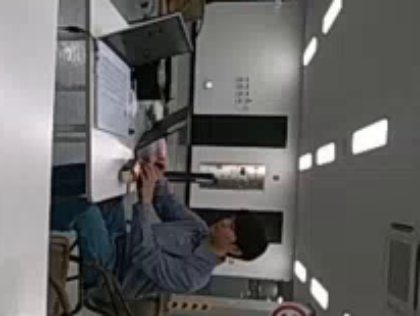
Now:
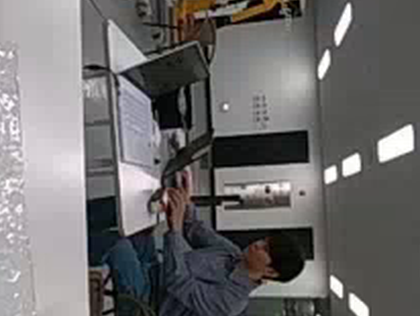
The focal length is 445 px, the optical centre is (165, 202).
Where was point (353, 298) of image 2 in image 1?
[315, 283]
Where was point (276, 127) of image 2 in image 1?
[257, 110]
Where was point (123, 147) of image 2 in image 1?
[97, 114]
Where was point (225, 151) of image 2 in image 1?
[204, 130]
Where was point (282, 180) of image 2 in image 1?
[258, 163]
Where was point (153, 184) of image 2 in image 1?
[126, 154]
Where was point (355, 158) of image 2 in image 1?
[330, 147]
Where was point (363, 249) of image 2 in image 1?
[329, 237]
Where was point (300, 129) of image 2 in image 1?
[280, 114]
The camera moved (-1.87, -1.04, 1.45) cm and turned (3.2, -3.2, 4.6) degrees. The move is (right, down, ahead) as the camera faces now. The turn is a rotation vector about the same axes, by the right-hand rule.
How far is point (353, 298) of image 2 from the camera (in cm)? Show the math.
Match in image 1: (315, 283)
Lens distortion: small
Without the rotation = (315, 283) rotated by (-3.2, 3.2, -4.6) degrees = (352, 297)
Disparity in x = 352 - 353 = -1 px, too small to triangulate
Estimated depth ≈ 675.1 cm
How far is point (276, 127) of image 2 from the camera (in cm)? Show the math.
Match in image 1: (257, 110)
Lens distortion: small
Without the rotation = (257, 110) rotated by (-3.2, 3.2, -4.6) degrees = (275, 127)
Disparity in x = 275 - 276 = -1 px, too small to triangulate
Estimated depth ≈ 842.3 cm
